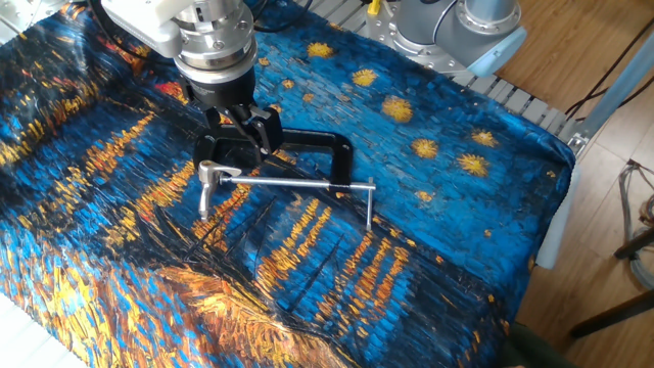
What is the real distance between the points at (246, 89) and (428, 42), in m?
0.577
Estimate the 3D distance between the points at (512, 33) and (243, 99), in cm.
54.8
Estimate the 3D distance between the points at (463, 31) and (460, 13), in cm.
3.1
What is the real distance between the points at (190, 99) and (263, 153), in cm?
12.0
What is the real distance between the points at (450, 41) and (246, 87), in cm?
52.3
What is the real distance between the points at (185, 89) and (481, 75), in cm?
56.2
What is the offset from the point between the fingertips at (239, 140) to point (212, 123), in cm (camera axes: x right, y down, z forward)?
-3.8, -2.4, 0.2
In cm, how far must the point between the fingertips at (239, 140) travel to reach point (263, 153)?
5.7
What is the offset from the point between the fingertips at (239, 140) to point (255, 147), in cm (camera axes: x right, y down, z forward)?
3.0, 1.4, -4.9
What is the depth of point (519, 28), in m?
0.849
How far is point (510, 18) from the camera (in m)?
0.807
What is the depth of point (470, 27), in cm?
83.2
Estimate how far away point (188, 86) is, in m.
0.590
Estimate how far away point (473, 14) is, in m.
0.815
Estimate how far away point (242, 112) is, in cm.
54.6
